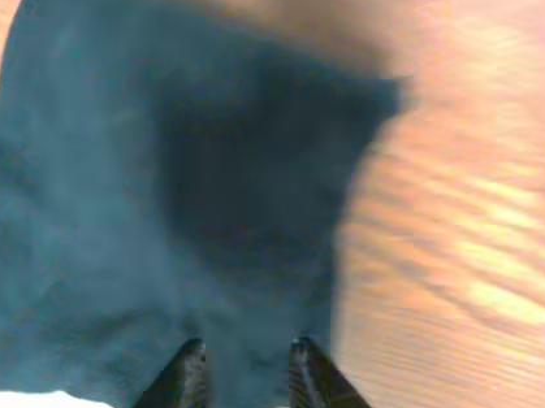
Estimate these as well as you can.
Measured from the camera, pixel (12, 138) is 16.5 cm away.
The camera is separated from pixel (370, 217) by 20.3 cm.
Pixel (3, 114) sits 16.5 cm from the camera.
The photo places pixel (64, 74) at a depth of 16.7 cm.
